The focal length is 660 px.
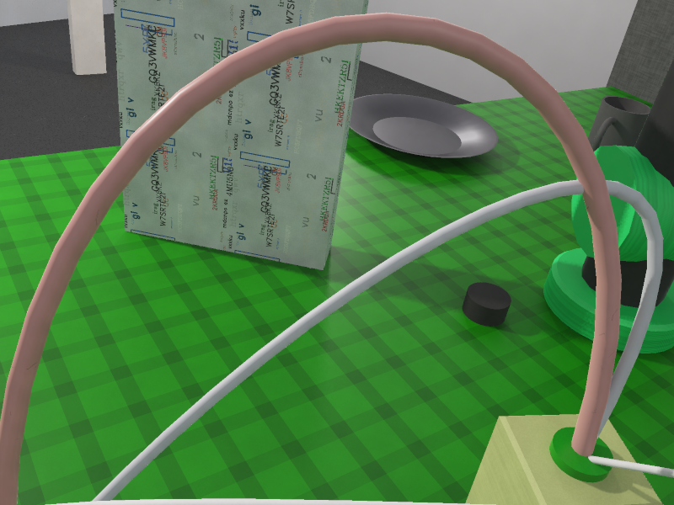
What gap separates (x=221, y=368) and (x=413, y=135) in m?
0.56

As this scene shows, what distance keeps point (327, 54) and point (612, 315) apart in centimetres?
34.6

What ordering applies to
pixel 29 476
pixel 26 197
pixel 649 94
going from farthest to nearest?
pixel 649 94
pixel 26 197
pixel 29 476

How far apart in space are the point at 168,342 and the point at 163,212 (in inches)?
6.34

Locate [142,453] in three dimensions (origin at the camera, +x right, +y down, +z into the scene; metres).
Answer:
(-0.086, 0.089, 0.291)

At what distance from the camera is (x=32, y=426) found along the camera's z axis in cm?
45.5

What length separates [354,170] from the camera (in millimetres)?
861

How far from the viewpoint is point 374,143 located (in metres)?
0.94

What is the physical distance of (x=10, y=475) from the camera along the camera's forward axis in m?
0.28

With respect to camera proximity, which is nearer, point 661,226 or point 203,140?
point 661,226

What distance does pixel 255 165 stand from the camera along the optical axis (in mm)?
607

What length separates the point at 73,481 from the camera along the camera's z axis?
1.389 feet

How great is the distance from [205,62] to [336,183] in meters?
0.16

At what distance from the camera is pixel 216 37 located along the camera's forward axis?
55.0 centimetres

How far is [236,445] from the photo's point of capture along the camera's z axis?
0.46 metres

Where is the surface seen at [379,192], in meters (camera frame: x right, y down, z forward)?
(0.053, -0.075, 0.818)
